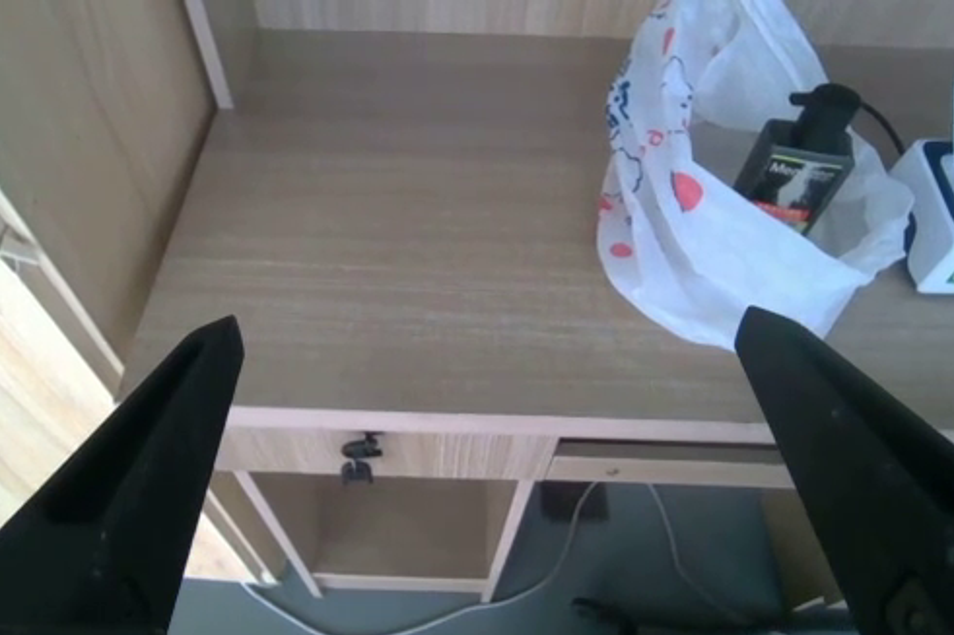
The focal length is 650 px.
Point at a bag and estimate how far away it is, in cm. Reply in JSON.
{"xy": [700, 214], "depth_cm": 41.5}
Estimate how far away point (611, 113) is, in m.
0.518
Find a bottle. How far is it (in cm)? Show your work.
Pixel: (801, 150)
Opposite edges: (766, 122), (847, 175)
Size in the image = sqrt((847 - 766)^2 + (175 - 122)^2) = 97 px
True size: about 6.7 cm
Depth = focal length * true size / size in the image = 650 * 6.7 / 97 = 44.9 cm
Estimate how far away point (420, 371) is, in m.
0.443
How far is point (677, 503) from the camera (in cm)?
112.7
